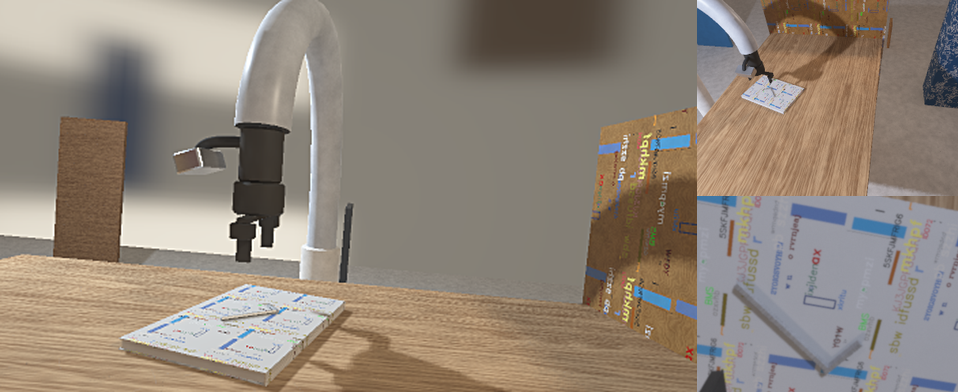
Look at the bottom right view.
Judging from the image, how far is the book located at column 804, row 268 from the surface at column 942, row 271? Report lengths in mm. 70 mm
Compute the norm of the vector from the surface at column 760, row 371 to the hex key located at column 793, row 335. Report lengths in mm. 32 mm
At what distance from the camera does the hex key located at column 793, row 335 appear? Report lengths in mm. 174 mm
How far away does the surface at column 895, row 333 sit from the point where this was shot? Report lengths in mm. 179 mm
The surface at column 895, row 333 and the surface at column 848, row 239: distance? Report lengths in mm. 58 mm
